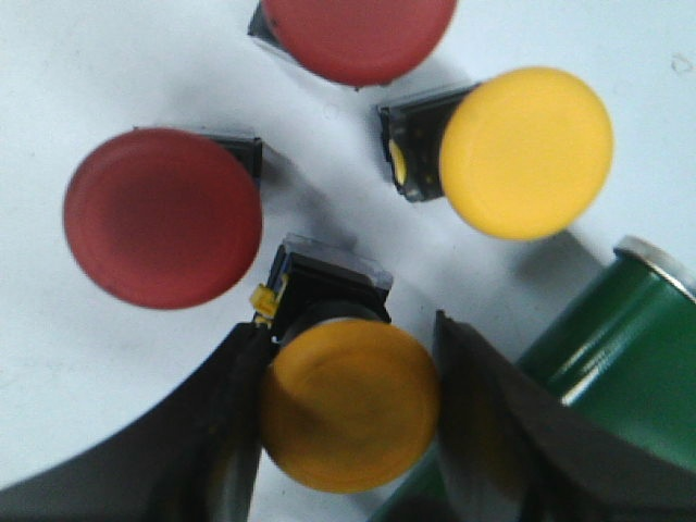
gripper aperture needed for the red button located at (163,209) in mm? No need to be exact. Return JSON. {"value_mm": 38}
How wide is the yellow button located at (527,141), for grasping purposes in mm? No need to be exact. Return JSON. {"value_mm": 38}
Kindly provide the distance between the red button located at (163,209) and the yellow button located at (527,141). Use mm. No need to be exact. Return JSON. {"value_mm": 76}
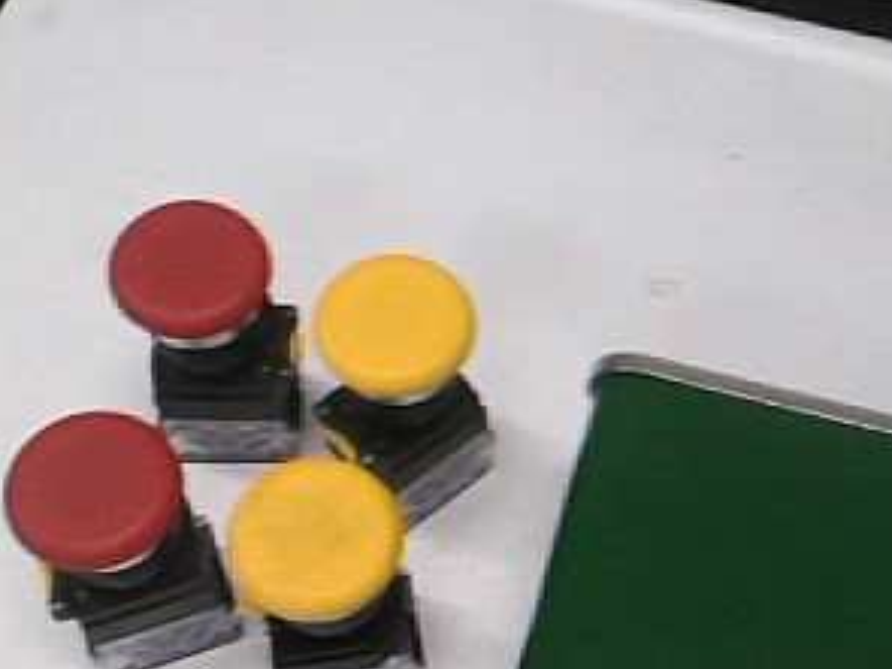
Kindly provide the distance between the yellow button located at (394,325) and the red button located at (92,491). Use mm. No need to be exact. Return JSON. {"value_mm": 77}
